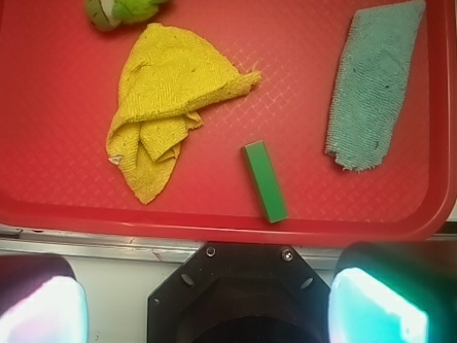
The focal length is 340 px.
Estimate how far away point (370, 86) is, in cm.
26.8
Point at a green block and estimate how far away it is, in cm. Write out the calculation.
Position in the image: (265, 180)
Endpoints: (252, 144), (279, 221)
Size in the image = √((279 − 252)² + (221 − 144)²) = 82 px
Actual size ≈ 6.1 cm
Distance = focal length × actual size ÷ size in the image = 340 × 6.1 ÷ 82 = 25.3 cm
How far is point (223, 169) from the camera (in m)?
0.282
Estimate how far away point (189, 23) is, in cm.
29.1
